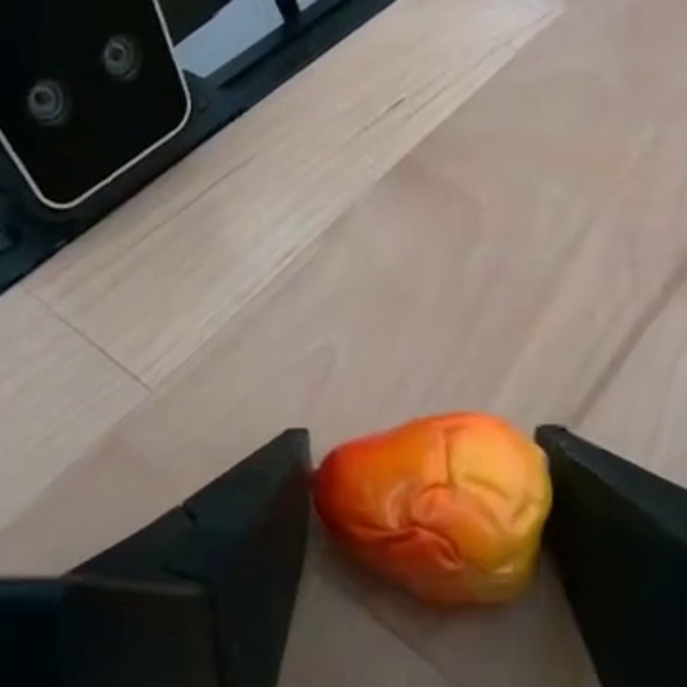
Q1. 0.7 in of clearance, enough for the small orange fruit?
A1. No

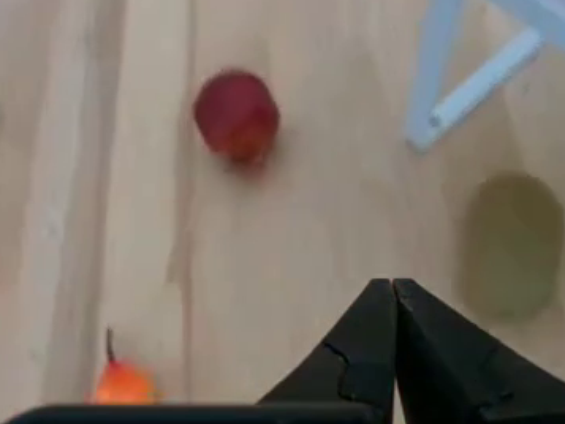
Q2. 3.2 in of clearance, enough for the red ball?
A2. Yes

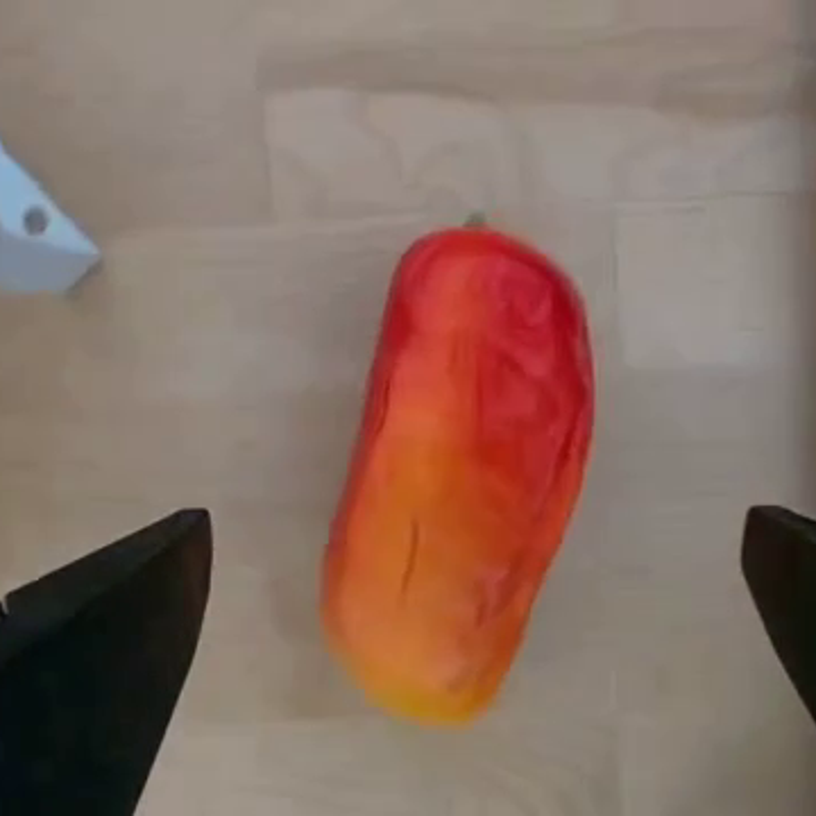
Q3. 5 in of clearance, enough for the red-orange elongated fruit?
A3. Yes

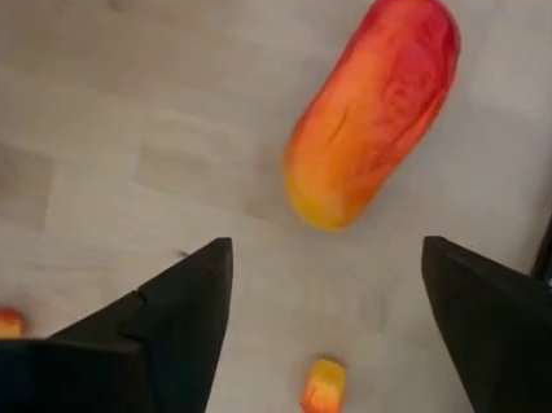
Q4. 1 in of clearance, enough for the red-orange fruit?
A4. No

